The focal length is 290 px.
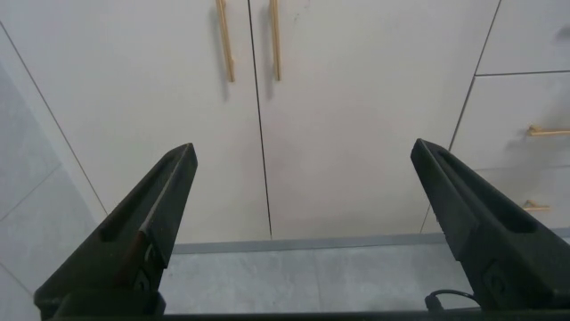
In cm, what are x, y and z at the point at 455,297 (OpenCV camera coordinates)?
(41.3, 32.5, 69.9)

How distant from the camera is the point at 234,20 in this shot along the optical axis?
1.361 ft

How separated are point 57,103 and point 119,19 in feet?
0.627

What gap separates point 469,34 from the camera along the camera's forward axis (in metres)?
0.439

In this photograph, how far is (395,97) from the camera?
0.495 m

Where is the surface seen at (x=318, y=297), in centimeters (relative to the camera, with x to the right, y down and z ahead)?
(8.0, 31.6, 68.5)

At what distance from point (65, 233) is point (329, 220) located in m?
0.532

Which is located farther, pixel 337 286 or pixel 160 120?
pixel 337 286

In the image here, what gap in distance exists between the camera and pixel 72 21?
1.345 ft

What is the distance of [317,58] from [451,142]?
0.313 m

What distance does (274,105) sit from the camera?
0.495 m

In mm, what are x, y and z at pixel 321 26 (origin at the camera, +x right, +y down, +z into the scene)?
(53, -198, 424)

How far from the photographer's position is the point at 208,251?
757 mm

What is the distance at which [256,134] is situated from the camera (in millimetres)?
527

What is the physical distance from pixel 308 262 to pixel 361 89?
45.5 centimetres

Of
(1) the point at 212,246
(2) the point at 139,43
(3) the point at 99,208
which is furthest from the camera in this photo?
(1) the point at 212,246

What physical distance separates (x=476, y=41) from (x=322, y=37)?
0.239 metres

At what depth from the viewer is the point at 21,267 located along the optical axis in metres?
0.474

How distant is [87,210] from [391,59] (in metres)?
0.649

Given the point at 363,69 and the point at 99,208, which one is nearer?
the point at 363,69

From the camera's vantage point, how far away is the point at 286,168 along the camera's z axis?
22.58 inches

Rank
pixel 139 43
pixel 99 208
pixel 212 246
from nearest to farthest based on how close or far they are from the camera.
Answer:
pixel 139 43 < pixel 99 208 < pixel 212 246
